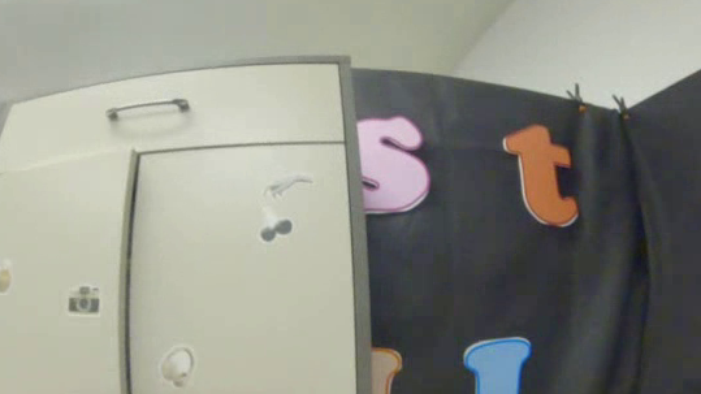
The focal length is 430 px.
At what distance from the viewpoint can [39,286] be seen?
0.392 m

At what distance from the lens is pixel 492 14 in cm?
249.3

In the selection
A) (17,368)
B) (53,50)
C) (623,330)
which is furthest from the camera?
(53,50)

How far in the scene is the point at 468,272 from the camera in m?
0.781

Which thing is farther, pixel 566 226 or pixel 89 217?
pixel 566 226

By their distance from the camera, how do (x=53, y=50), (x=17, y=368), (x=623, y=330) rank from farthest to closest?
(x=53, y=50) > (x=623, y=330) > (x=17, y=368)

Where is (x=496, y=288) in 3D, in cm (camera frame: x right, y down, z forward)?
(29.1, 19.1, 77.5)

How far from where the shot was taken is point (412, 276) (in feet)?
2.532

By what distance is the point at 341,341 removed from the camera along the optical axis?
41.1 centimetres

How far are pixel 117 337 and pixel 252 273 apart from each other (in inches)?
6.71

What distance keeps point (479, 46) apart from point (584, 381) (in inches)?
102.82

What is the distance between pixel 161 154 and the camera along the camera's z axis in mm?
496

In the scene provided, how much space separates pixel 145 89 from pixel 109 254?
29.0 centimetres

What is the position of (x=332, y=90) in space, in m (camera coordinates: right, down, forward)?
(-0.022, -0.170, 0.568)

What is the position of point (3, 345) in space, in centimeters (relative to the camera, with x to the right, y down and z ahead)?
(-42.8, 17.7, 35.3)

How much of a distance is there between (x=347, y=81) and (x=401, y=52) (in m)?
2.504

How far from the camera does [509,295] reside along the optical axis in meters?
0.773

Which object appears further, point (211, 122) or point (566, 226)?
point (566, 226)

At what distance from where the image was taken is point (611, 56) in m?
1.502

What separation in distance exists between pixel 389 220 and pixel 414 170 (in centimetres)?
13.7

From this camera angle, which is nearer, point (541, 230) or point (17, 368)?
point (17, 368)

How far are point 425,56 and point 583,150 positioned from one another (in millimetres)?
2173

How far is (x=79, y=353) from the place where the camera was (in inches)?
14.22
